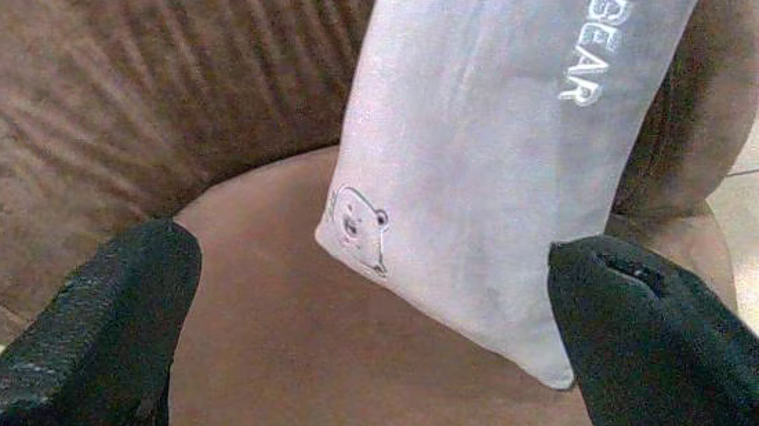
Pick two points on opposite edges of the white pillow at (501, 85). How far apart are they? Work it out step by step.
True span ≈ 21.1 cm
Edges: (365, 40), (637, 131)
Span in pixels = √((637 − 365)² + (131 − 40)²) = 287 px
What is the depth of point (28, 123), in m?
0.612
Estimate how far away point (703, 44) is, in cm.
44.0
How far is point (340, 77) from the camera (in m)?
0.681
